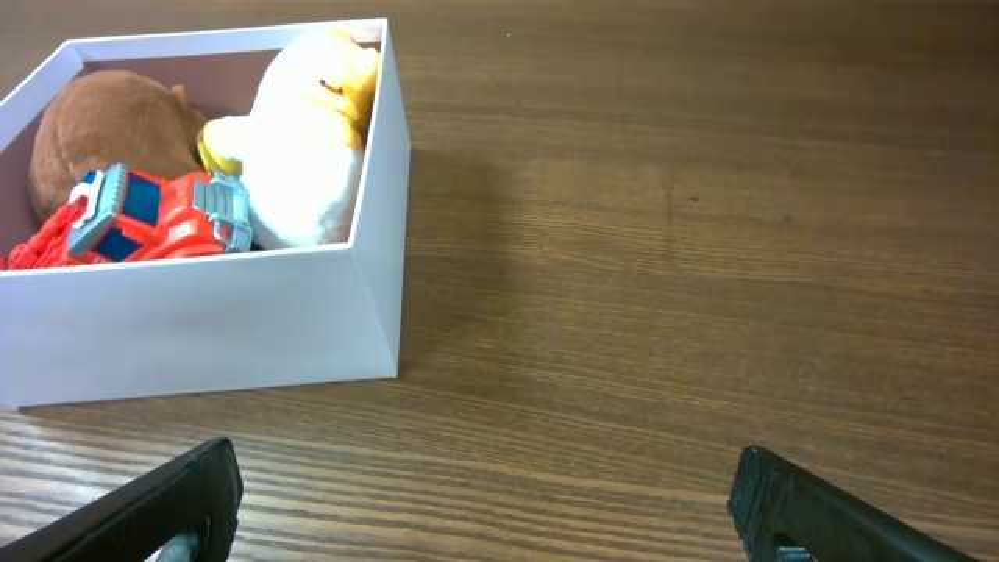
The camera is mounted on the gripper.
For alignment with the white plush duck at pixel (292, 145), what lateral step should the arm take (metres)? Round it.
Left 0.10 m.
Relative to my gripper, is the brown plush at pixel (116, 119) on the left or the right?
Left.
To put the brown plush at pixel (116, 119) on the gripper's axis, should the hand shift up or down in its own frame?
Up.
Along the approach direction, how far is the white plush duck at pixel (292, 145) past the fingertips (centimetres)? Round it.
About 18 cm.
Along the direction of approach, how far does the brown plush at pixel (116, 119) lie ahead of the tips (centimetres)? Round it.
About 19 cm.
